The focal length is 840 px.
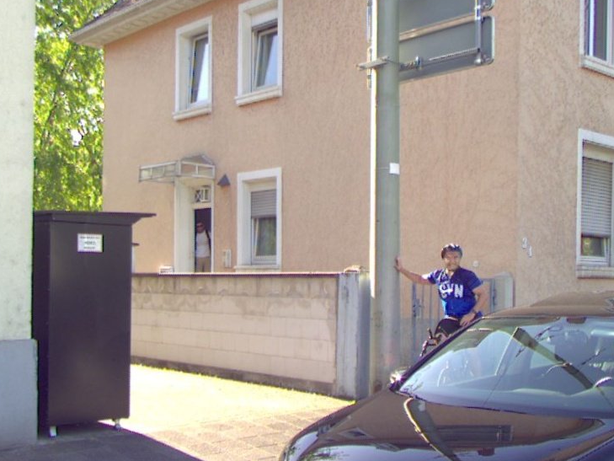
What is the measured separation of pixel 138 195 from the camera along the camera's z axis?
64.4ft

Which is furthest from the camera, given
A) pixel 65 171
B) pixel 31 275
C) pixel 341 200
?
pixel 65 171

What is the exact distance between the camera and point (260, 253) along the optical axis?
55.1 feet

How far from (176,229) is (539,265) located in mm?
8565

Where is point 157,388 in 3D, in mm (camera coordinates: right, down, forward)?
(-1872, 1884, 10211)

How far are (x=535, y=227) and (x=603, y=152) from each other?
107 inches

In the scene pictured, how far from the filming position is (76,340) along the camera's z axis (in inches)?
288

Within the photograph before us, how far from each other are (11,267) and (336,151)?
29.1ft

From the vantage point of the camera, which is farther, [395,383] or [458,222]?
[458,222]

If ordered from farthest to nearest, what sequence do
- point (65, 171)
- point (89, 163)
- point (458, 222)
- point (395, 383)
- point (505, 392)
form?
point (89, 163) > point (65, 171) > point (458, 222) > point (505, 392) > point (395, 383)

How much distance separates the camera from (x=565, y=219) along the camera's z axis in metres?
13.3

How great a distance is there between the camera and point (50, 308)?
23.6ft

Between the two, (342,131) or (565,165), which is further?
(342,131)

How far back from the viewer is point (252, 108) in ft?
55.0

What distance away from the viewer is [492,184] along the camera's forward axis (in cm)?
1278

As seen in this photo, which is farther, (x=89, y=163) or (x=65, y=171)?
(x=89, y=163)

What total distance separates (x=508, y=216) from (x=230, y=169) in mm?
6553

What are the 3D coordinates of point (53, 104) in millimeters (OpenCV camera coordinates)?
(-9103, -4323, 29625)

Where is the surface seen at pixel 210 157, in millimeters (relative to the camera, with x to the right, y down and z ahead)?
(-2070, -1482, 17621)

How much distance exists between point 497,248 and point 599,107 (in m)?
3.22

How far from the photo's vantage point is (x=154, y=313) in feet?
42.7

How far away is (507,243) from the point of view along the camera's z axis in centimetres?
1259

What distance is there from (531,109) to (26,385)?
8.63 meters
